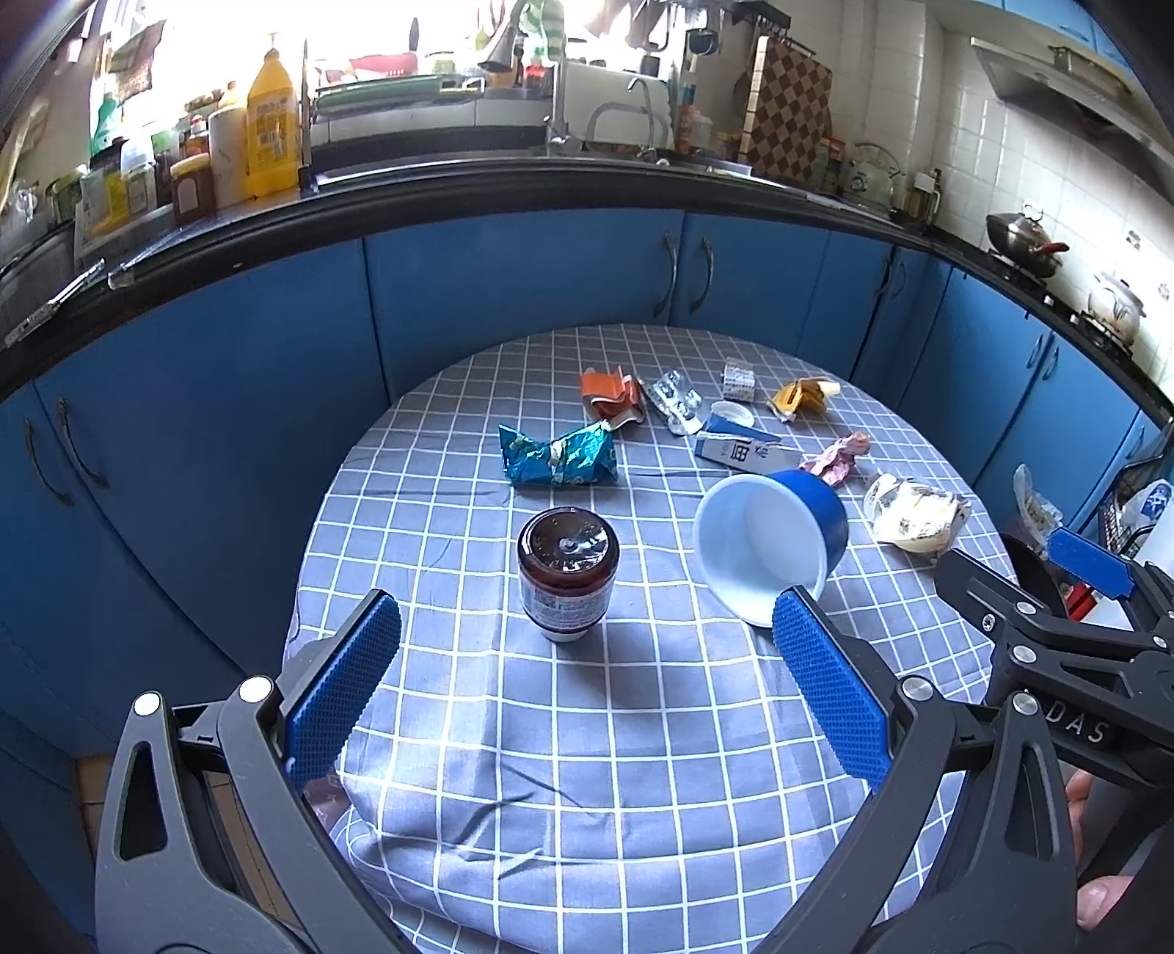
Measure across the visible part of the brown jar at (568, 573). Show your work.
Physical span ≈ 4.1 cm
Endpoints: (519, 578), (616, 569)
Apparent span = sqrt((616 - 519)^2 + (578 - 569)^2) = 97 px
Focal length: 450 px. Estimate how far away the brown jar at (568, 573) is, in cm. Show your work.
Distance = focal length * physical span / apparent span = 450 * 4.1 / 97 = 19.0 cm
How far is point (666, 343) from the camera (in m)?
0.491
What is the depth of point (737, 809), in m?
0.160
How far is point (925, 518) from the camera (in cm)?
26.6
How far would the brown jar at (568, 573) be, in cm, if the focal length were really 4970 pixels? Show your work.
Distance = focal length * physical span / apparent span = 4970 * 4.1 / 97 = 210.1 cm
